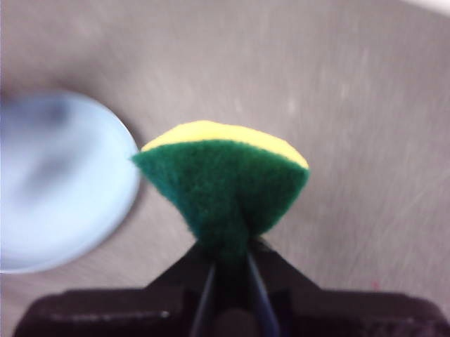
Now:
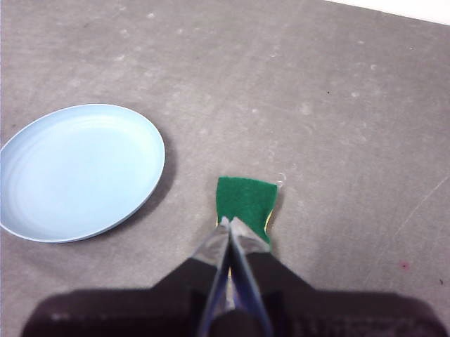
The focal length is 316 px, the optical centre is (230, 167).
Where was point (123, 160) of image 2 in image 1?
[90, 164]
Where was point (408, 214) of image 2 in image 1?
[384, 231]
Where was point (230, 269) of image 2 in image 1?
on the gripper
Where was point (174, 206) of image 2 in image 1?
[150, 220]
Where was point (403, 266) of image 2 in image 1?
[375, 285]
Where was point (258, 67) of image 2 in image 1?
[242, 46]
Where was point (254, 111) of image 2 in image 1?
[236, 107]
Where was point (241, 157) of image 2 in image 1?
hidden
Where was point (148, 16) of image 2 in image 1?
out of view
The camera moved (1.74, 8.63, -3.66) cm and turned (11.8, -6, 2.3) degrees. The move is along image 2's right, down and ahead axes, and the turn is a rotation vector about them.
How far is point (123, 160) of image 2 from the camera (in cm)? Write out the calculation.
In image 1: (90, 164)
Lens distortion: small
With the camera's turn undone = (90, 164) rotated by (-11.8, 6, -2.3) degrees = (127, 234)
Parallax in y = 234 - 160 = 74 px
Pixels from centre = 234 - 167 = 67 px
Depth = (focal length · move down - pixels from centre · move ahead) / parallax = (316 · 8.63 - 67 · (-3.66)) / 74 = (2727.08 - (-245.22)) / 74 = 2972.3 / 74 = 40.2 cm
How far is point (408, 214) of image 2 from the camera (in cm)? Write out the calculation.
In image 1: (384, 231)
Lens distortion: small
With the camera's turn undone = (384, 231) rotated by (-11.8, 6, -2.3) degrees = (444, 301)
Parallax in y = 301 - 214 = 87 px
Pixels from centre = 301 - 167 = 134 px
Depth = (focal length · move down - pixels from centre · move ahead) / parallax = (316 · 8.63 - 134 · (-3.66)) / 87 = (2727.08 - (-490.44)) / 87 = 3217.52 / 87 = 37.0 cm
